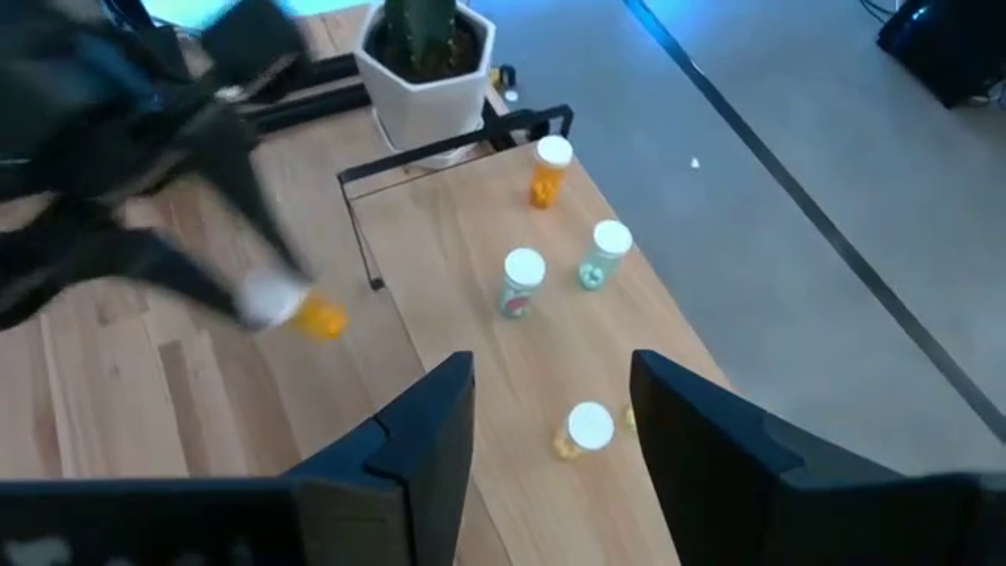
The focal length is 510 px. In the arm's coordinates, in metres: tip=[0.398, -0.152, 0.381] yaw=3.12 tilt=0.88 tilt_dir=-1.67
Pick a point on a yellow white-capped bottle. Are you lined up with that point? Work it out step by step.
Yellow white-capped bottle: at (280, 301)
Spot straight below the gripper: (490, 502)
Offset right in the image ~ -0.111 m
Offset up in the image ~ 0.074 m
Image right, in the arm's axes = (cos(yaw), sin(yaw)) = (cos(3.12), sin(3.12)) = (-1.000, 0.022)
Image up, in the arm's axes = (-sin(yaw), cos(yaw)) = (-0.022, -1.000)
Move = offset right * image right + offset up * image up = -0.111 * (-1.000, 0.022) + 0.074 * (-0.022, -1.000) = (0.109, -0.076) m
Target = tip + move = (0.398, -0.152) + (0.109, -0.076) = (0.507, -0.228) m
Length of the move = sqrt(0.109**2 + (-0.076)**2) = 0.133 m
Lined up (within 0.02 m)? 0.133 >= 0.02, so no
